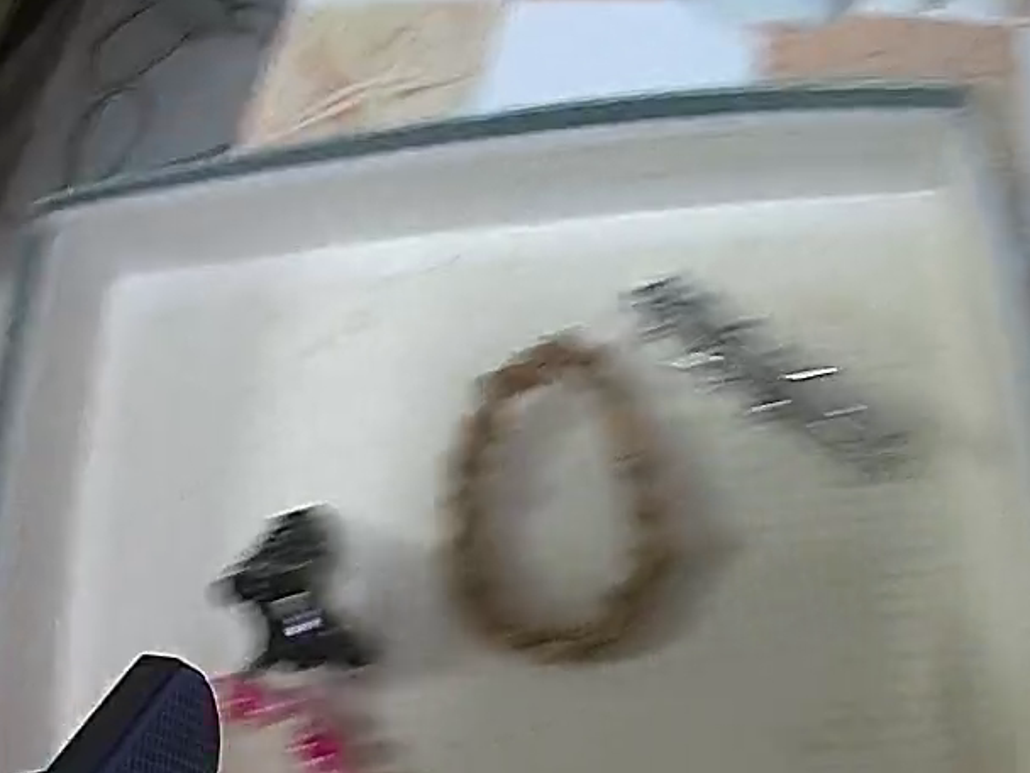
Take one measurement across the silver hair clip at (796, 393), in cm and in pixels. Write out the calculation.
Real span ≈ 6.6 cm
Edges: (632, 291), (905, 462)
Span in the image = √((905 − 632)² + (462 − 291)²) = 322 px
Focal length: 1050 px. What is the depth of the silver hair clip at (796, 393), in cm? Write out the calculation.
Depth = focal length × real span / span in the image = 1050 × 6.6 / 322 = 21.5 cm
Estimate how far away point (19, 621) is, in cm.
19.0
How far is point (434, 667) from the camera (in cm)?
19.4
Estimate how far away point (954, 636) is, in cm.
18.6
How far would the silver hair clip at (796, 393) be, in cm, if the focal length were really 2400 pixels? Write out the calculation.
Depth = focal length × real span / span in the image = 2400 × 6.6 / 322 = 49.2 cm
